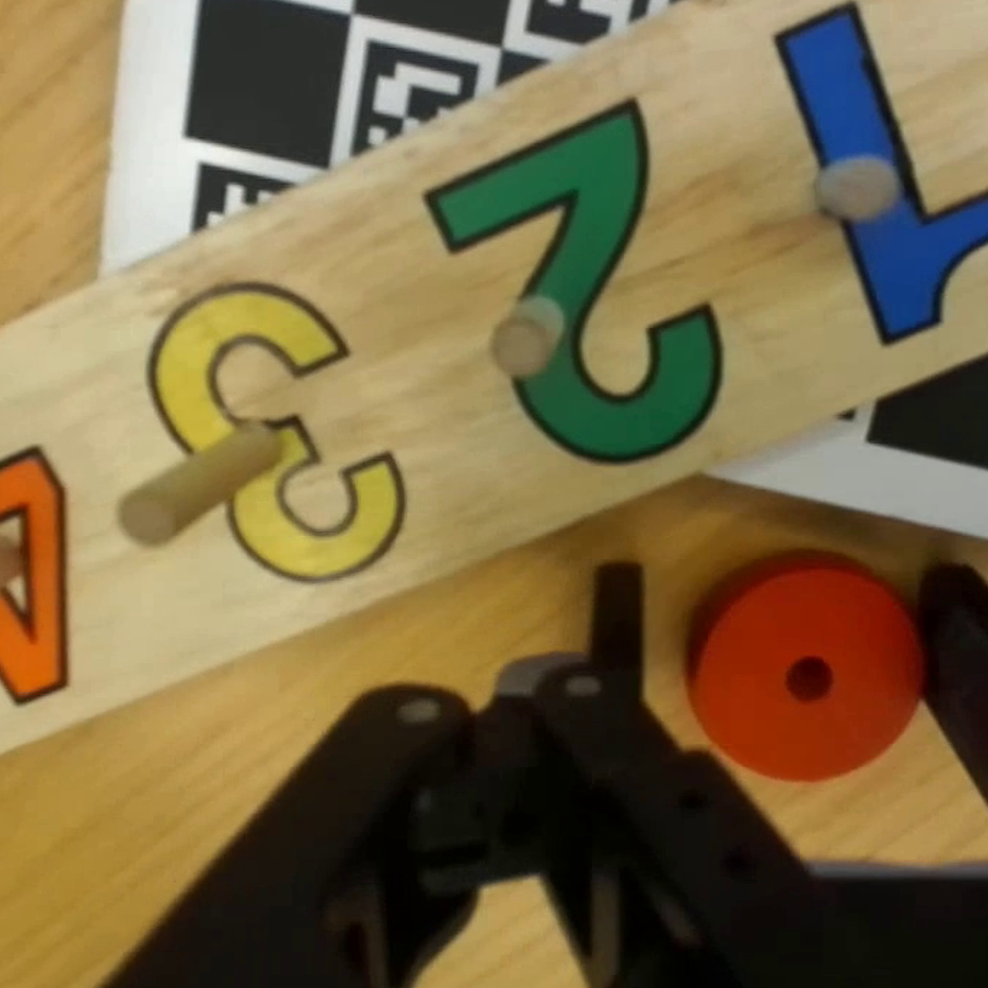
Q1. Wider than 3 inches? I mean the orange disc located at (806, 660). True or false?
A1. false

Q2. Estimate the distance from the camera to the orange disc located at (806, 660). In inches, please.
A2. 6.5 inches

